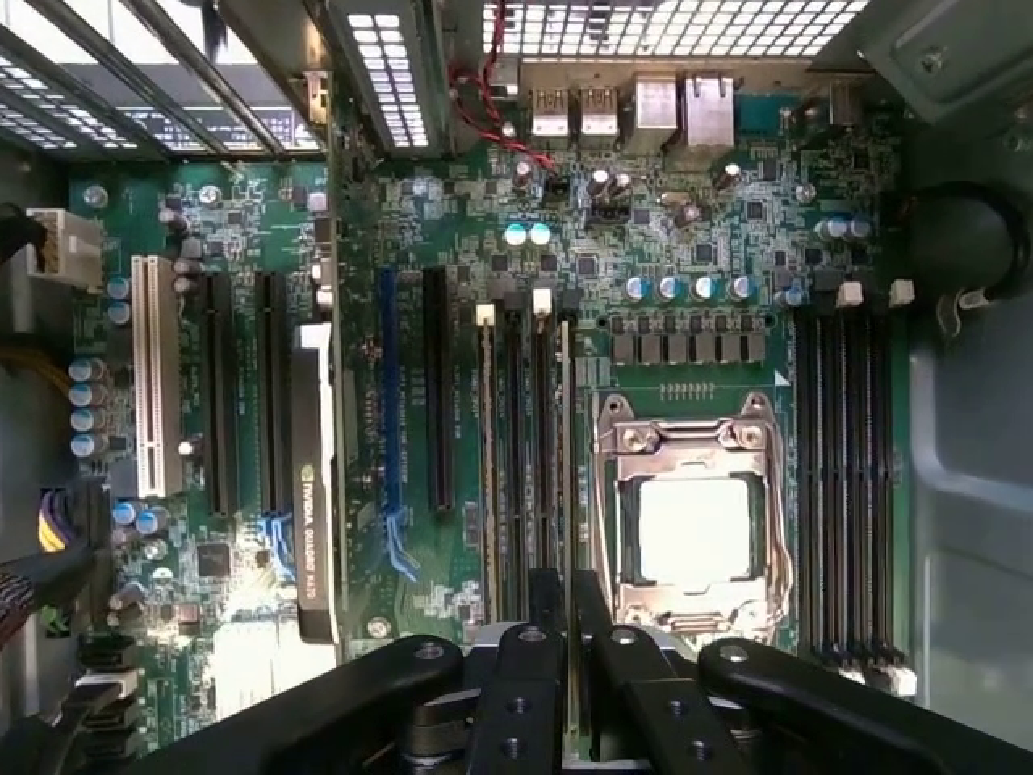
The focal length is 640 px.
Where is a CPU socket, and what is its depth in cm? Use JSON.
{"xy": [701, 557], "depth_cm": 24.2}
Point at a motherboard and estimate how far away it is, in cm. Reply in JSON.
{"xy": [414, 386], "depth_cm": 24.1}
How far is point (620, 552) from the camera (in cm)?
24.3
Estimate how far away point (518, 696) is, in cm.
8.7
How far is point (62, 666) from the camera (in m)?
0.228
